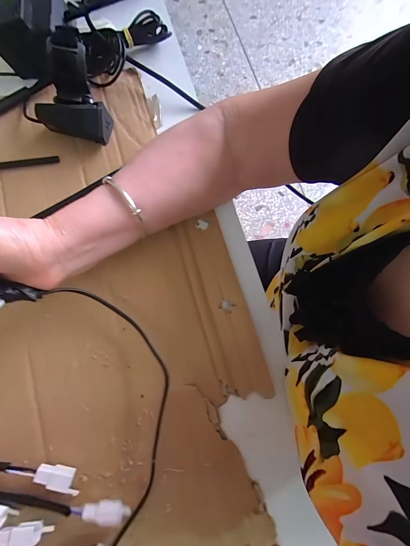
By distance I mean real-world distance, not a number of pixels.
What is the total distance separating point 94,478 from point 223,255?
242 millimetres

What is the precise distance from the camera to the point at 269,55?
1319mm

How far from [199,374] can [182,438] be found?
2.28 inches

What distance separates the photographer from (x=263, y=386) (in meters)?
0.257

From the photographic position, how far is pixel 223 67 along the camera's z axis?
1.298 m

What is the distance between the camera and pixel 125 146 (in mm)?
313

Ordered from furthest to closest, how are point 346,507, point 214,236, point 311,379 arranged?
point 214,236
point 311,379
point 346,507

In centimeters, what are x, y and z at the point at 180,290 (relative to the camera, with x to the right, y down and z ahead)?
(-2.5, 1.8, 27.5)

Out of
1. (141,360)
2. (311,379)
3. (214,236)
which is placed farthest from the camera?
(214,236)

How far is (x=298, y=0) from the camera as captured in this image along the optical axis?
4.610 feet

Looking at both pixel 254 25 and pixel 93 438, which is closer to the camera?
pixel 93 438

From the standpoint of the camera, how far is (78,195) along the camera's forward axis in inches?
11.60

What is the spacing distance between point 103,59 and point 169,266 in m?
0.289

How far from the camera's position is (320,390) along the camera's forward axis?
0.654 ft

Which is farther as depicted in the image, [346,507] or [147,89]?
[147,89]

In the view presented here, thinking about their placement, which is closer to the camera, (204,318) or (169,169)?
(169,169)

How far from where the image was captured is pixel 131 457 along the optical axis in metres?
0.248

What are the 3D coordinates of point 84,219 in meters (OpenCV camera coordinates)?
(-0.099, -0.044, 0.220)

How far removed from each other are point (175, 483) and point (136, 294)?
175mm

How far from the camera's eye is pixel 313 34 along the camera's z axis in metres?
1.369

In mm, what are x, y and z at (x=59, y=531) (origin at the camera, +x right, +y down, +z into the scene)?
(-129, 230, 239)

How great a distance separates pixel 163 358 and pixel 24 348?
14.4cm

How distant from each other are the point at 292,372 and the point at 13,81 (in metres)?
0.470
